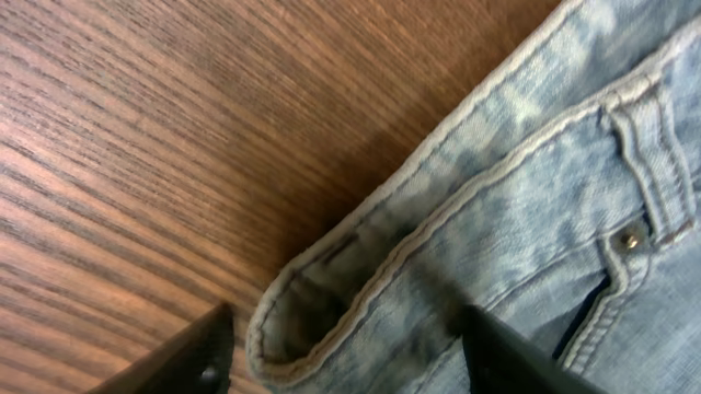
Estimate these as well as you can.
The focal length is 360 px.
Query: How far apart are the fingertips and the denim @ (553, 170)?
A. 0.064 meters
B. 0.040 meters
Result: A
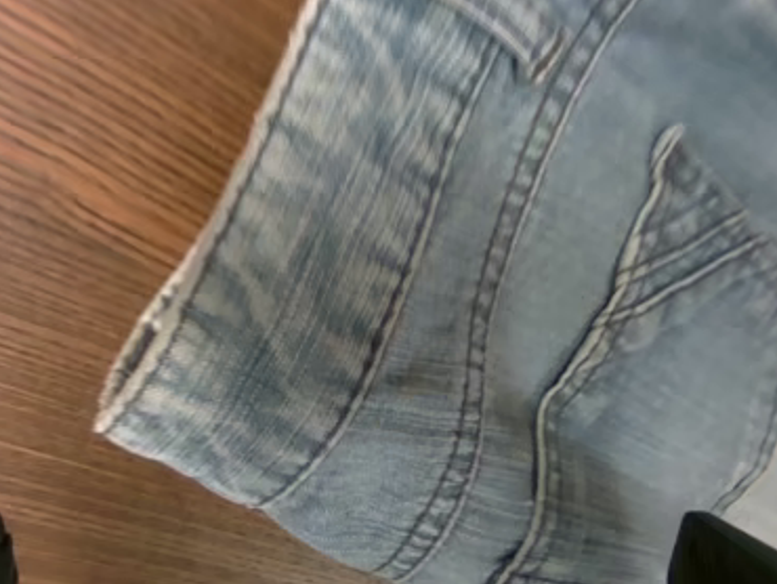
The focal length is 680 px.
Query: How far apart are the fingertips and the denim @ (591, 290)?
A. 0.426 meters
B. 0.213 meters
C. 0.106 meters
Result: C
